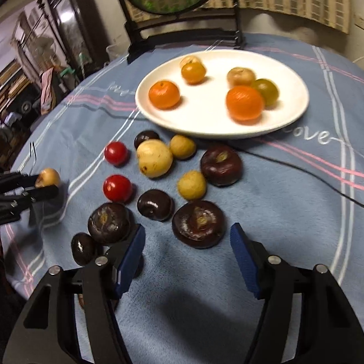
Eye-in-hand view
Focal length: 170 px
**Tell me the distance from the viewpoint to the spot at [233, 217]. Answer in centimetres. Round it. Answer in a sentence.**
The spot at [233, 217] has a depth from the camera of 14 centimetres.

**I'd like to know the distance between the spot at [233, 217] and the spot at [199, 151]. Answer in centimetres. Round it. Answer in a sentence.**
The real-world distance between the spot at [233, 217] and the spot at [199, 151] is approximately 8 centimetres.

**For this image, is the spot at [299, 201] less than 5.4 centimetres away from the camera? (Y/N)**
N.

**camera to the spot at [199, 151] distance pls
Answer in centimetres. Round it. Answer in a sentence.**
The spot at [199, 151] lies at roughly 19 centimetres from the camera.

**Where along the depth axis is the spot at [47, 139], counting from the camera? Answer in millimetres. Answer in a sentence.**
The spot at [47, 139] appears at a camera distance of 316 millimetres.

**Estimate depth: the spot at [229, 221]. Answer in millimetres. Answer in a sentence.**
The spot at [229, 221] has a depth from the camera of 142 millimetres.

